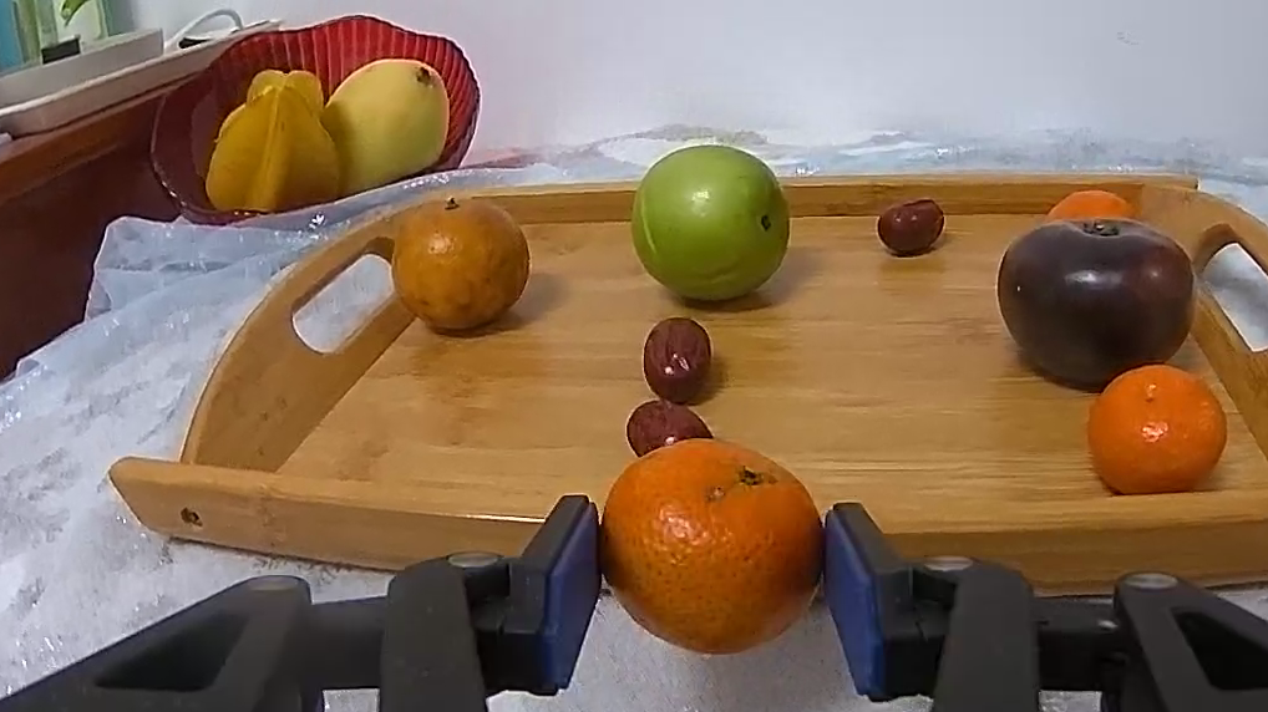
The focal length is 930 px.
Q1. Which is nearer to us in this shot, the mandarin at (706, 530) or the dark purple fruit at (1100, 294)?
A1. mandarin

Q2. What width must the gripper clear to close on the green apple? I need it in cm.
A2. 5.8

Q3. Compute the depth of the green apple in camera coordinates. I need it in cm.
A3. 33.1

